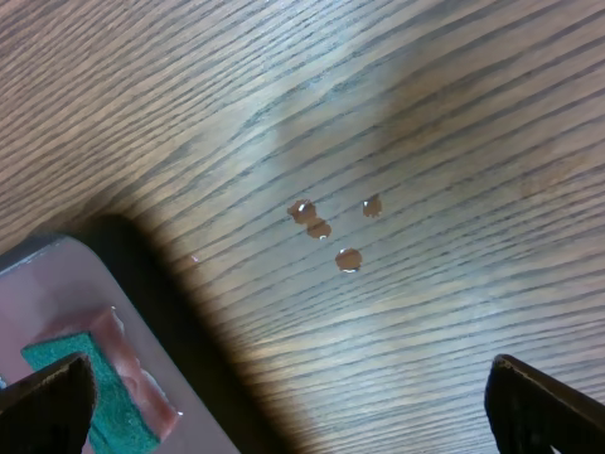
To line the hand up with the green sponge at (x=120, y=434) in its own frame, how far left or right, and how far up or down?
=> Shift 0.10 meters to the left and 0.15 meters down.
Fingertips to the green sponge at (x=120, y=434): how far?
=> About 0.21 meters from the green sponge at (x=120, y=434).
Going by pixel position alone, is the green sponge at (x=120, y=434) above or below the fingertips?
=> The green sponge at (x=120, y=434) appears below the fingertips in the 2D image.
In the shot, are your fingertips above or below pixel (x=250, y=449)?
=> In the shot, the fingertips are above pixel (x=250, y=449).
